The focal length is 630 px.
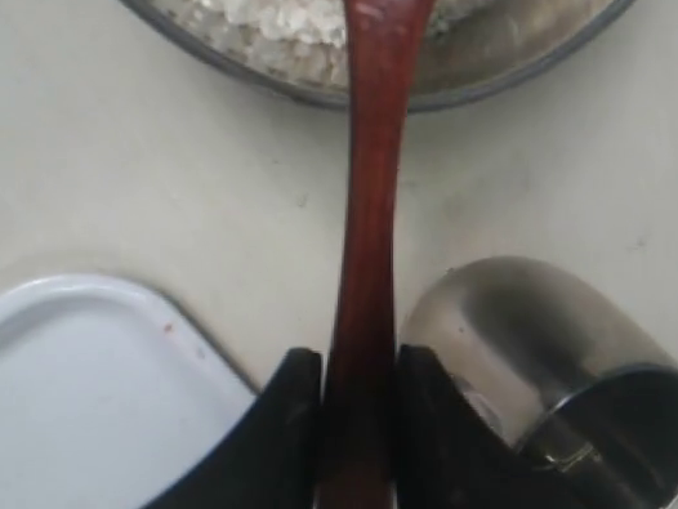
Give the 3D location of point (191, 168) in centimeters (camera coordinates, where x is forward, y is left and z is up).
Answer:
(18.1, 4.2, 2.5)

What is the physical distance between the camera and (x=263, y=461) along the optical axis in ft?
0.261

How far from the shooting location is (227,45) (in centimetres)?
13.1

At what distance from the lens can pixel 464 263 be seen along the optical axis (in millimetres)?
222

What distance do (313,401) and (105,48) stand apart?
0.113 m

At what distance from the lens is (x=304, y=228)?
0.652 ft

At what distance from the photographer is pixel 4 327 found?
0.181 metres

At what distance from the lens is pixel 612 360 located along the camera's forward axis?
15.9cm

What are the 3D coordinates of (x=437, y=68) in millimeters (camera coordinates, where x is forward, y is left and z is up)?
(132, -21, 39)

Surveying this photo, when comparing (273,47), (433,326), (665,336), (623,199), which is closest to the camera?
(273,47)

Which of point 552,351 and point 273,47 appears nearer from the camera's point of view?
point 273,47

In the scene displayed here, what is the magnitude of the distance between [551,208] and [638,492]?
94 mm

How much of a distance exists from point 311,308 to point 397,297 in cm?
3.0

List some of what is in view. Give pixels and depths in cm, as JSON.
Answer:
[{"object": "wooden spoon", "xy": [369, 200], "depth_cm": 10.0}]

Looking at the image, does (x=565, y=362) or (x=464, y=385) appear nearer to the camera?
(x=565, y=362)

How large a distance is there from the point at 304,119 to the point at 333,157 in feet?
0.049

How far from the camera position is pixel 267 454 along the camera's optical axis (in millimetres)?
81

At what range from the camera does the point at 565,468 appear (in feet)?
0.619
